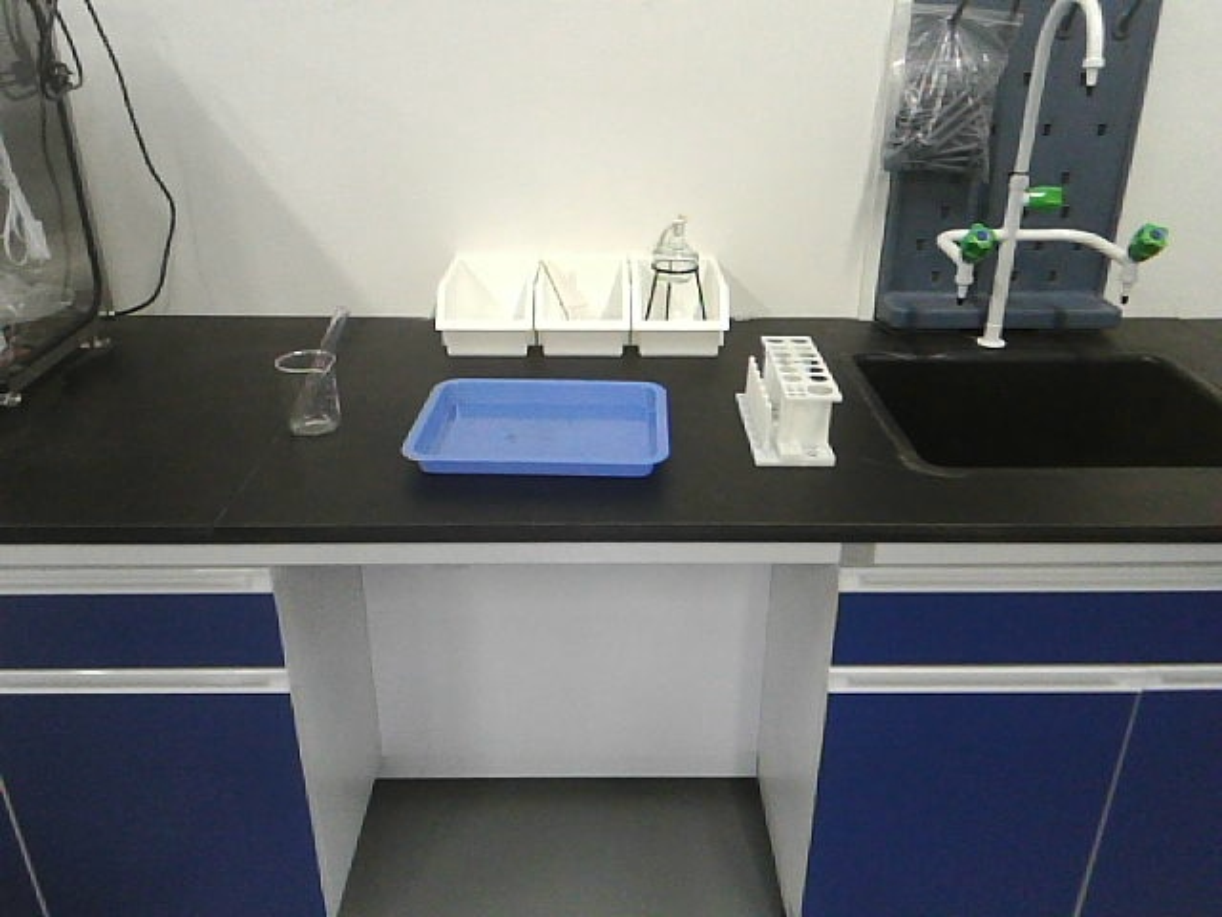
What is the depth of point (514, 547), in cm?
109.6
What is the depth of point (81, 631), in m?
1.15
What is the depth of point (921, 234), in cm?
163.4
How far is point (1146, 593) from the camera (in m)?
1.13
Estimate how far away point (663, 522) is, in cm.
105.9
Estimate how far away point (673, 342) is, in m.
1.52
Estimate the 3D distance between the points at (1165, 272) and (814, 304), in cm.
62.8
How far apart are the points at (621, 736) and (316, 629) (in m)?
0.64
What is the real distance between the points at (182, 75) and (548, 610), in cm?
107.9
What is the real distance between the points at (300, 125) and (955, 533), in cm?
125.1
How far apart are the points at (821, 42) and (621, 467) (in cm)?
87.0
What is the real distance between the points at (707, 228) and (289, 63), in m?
0.75
